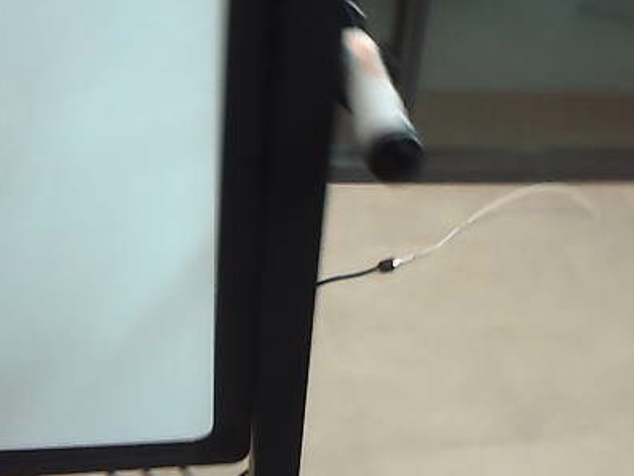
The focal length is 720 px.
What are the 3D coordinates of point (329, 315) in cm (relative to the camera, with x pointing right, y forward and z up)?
(2.7, 150.7, -16.1)

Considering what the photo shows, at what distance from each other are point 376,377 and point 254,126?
45.91 inches

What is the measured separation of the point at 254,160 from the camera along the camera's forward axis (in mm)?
247

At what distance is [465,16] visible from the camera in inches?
68.49

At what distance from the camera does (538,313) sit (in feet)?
5.152

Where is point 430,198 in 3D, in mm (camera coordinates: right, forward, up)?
(306, 1942, 106)

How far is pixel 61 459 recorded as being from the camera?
1.045 feet

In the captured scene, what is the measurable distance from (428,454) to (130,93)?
3.566ft

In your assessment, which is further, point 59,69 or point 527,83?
point 527,83

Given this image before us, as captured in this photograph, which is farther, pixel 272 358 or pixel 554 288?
pixel 554 288

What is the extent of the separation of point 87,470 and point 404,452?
0.957 meters

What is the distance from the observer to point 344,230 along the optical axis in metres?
1.779

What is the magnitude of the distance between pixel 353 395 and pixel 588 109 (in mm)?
1106

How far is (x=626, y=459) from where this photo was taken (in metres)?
1.233

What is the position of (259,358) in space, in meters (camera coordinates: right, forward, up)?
(-0.022, 0.285, -0.047)

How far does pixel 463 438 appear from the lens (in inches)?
49.07

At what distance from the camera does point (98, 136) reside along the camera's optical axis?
0.797ft

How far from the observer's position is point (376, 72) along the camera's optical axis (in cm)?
22.5

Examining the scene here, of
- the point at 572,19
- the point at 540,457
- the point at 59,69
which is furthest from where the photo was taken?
the point at 572,19

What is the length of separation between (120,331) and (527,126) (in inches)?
70.99

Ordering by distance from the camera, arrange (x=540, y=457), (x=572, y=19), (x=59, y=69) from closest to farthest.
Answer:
(x=59, y=69)
(x=540, y=457)
(x=572, y=19)

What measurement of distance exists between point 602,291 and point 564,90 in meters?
0.565
